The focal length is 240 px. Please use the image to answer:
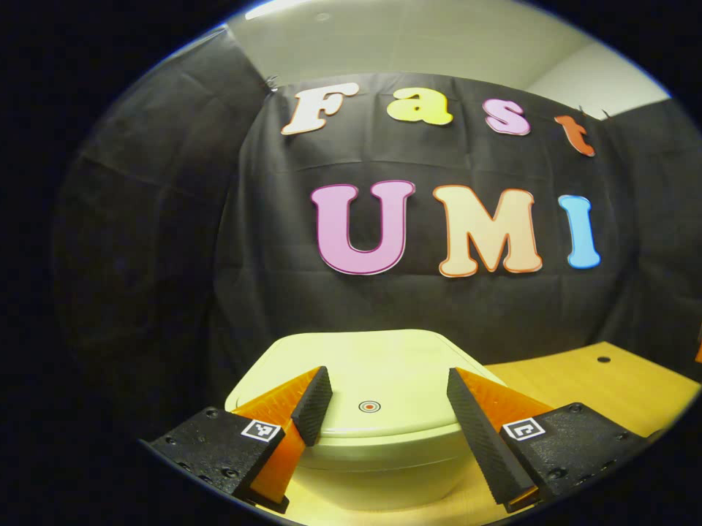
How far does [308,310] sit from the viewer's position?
745 millimetres

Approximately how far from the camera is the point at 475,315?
600mm

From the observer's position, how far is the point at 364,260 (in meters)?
0.674

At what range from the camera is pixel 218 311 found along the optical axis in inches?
28.95

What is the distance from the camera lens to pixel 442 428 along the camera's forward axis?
96 mm

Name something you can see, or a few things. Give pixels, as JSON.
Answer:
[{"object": "bin lid", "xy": [364, 365]}]

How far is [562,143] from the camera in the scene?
1.583 feet

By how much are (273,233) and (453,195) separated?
0.586m

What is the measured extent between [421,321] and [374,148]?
621 mm

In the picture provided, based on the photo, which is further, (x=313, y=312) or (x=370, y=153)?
(x=313, y=312)

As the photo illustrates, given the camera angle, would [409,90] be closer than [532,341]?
No

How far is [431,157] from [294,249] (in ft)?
1.767

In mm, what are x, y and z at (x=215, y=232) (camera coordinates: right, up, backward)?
(-466, 114, -693)

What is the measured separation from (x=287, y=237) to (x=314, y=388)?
678mm

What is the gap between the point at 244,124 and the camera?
26.45 inches

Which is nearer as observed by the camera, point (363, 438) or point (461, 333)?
point (363, 438)

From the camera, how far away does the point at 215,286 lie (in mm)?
725

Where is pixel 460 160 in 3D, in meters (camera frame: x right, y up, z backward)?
(0.319, 0.362, -0.592)
